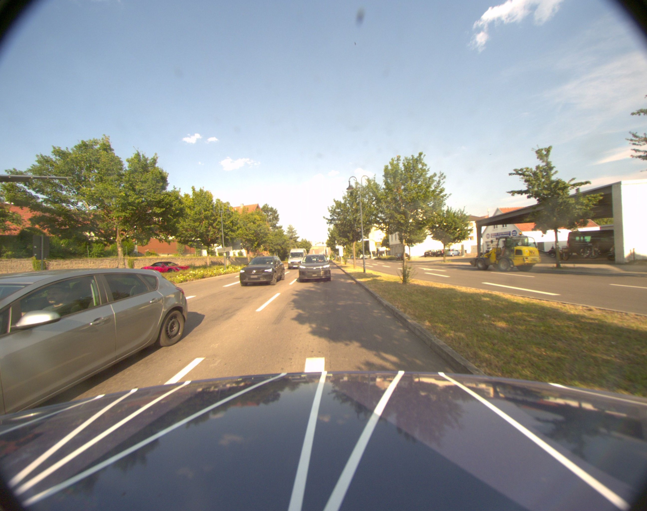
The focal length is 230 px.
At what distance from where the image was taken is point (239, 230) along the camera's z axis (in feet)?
82.1

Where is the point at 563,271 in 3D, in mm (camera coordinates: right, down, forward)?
(14835, 838, 14134)

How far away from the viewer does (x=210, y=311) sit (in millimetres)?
7176

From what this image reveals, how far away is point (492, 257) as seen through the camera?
16.2 metres

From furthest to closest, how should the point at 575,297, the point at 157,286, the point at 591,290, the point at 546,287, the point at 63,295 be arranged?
the point at 546,287 > the point at 591,290 > the point at 575,297 > the point at 157,286 > the point at 63,295

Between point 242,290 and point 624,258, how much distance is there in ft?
76.3

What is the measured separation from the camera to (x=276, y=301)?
8.53 meters

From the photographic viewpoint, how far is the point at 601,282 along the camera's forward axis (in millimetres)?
10002

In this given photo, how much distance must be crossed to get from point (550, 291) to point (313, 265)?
9992 mm

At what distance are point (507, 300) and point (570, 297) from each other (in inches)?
101

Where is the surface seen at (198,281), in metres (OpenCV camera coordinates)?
(-8.92, 1.62, 16.03)

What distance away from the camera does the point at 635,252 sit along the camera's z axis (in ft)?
46.7

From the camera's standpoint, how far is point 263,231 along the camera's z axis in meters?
32.3

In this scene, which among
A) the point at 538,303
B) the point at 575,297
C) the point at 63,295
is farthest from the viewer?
the point at 575,297

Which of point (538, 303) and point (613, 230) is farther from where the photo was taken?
point (613, 230)

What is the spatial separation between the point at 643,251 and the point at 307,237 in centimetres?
6154

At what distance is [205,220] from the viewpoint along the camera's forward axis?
22.6 metres

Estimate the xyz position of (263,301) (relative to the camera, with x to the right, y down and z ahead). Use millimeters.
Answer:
(-2310, 1627, 8526)

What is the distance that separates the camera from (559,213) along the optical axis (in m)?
14.6

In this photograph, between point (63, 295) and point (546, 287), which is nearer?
point (63, 295)

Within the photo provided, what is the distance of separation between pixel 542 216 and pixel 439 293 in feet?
44.4

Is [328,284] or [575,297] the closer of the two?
[575,297]

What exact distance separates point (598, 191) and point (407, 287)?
17324mm
